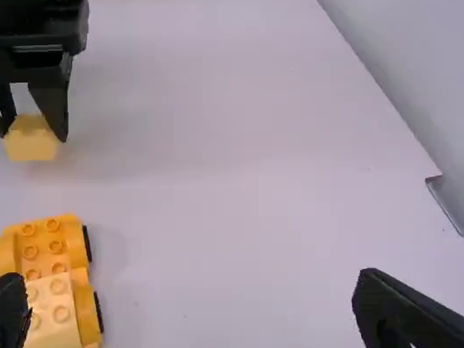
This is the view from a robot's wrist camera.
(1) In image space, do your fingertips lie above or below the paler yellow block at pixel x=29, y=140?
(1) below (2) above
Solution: (1) below
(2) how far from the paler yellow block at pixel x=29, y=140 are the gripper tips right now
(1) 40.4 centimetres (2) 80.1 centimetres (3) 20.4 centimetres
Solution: (3) 20.4 centimetres
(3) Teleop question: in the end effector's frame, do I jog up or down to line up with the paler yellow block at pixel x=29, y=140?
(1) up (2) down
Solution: (2) down
